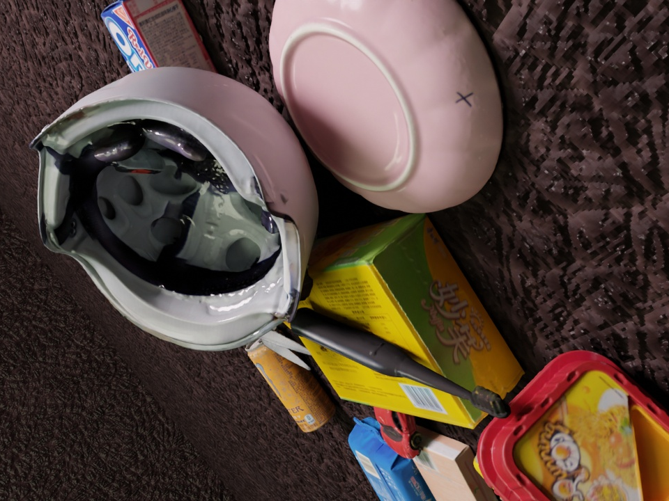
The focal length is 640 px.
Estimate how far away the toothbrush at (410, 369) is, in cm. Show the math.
Opposite edges: (293, 315), (509, 415)
Physical size parallel to the image plane ≈ 17.8 cm
Size in pixels = √((509 - 293)² + (415 - 315)²) = 238 px
Depth = focal length × physical size / size in pixels = 640 × 17.8 / 238 = 47.9 cm
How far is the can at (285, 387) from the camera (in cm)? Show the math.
Opposite edges: (265, 334), (327, 422)
Physical size parallel to the image plane ≈ 15.0 cm
Size in pixels = √((327 - 265)² + (422 - 334)²) = 108 px
Depth = focal length × physical size / size in pixels = 640 × 15.0 / 108 = 88.9 cm
